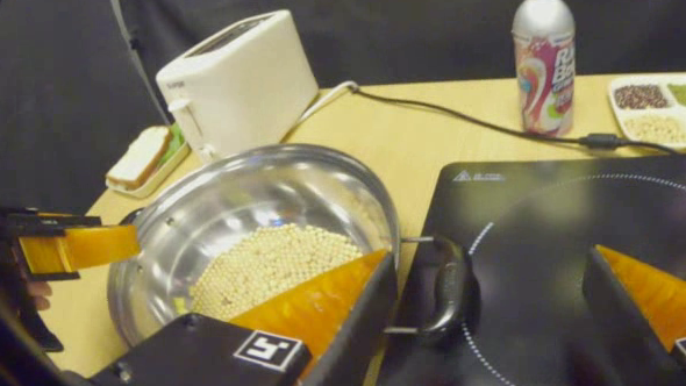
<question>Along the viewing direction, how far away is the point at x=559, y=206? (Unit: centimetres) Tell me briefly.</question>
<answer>The point at x=559, y=206 is at a depth of 23.6 centimetres.</answer>
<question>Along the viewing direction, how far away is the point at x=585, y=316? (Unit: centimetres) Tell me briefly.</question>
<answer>The point at x=585, y=316 is at a depth of 17.5 centimetres.</answer>
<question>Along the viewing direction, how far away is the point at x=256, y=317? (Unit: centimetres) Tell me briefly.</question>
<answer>The point at x=256, y=317 is at a depth of 11.6 centimetres.</answer>
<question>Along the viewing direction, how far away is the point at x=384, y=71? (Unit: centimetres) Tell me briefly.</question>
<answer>The point at x=384, y=71 is at a depth of 66.9 centimetres.</answer>
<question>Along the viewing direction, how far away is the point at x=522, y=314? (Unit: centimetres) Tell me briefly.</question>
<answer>The point at x=522, y=314 is at a depth of 19.4 centimetres.</answer>
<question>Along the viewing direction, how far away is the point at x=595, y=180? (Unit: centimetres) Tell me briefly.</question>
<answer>The point at x=595, y=180 is at a depth of 23.6 centimetres.</answer>
